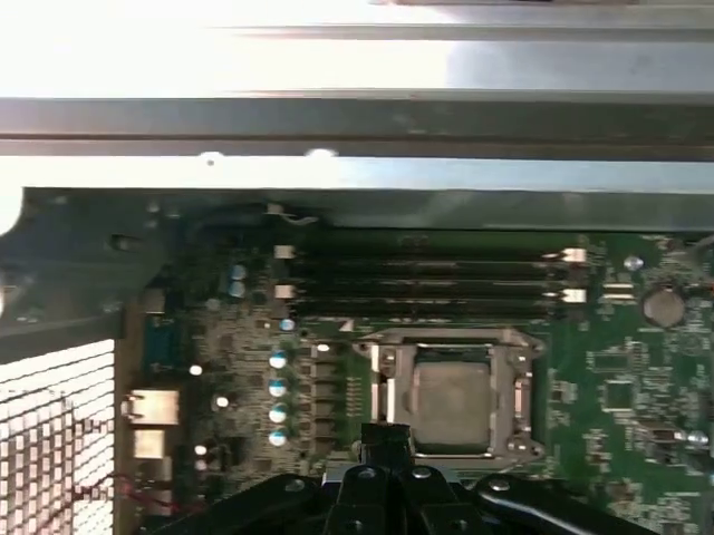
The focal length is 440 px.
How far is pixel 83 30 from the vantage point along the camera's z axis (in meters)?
0.27

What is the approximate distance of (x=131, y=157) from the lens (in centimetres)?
9.2

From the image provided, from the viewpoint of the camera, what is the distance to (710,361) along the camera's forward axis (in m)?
0.24

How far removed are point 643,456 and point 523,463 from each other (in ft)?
0.21

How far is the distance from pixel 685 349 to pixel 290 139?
25.2 cm

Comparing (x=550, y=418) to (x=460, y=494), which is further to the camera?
(x=550, y=418)

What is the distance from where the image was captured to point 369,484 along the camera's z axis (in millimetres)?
107

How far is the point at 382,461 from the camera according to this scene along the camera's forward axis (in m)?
0.12

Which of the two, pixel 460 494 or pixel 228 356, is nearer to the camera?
pixel 460 494

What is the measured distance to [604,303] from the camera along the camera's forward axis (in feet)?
0.78

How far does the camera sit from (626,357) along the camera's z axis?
0.24m

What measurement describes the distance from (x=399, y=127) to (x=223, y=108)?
0.04 metres

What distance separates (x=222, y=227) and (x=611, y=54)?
0.25 metres

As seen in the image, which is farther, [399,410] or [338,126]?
[399,410]

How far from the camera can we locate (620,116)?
9.0 cm

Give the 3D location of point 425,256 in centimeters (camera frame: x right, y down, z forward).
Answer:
(3.8, -0.8, 23.9)

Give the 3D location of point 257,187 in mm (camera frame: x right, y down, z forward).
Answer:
(-20, -18, 93)

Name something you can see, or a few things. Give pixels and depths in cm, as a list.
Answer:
- cpu cover (512, 373): 23.3 cm
